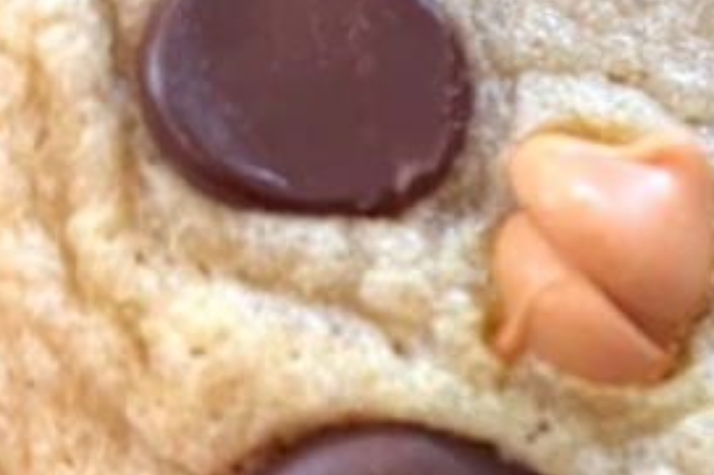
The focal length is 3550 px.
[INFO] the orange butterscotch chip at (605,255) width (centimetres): 1.0
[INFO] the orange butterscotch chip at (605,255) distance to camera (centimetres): 14.7
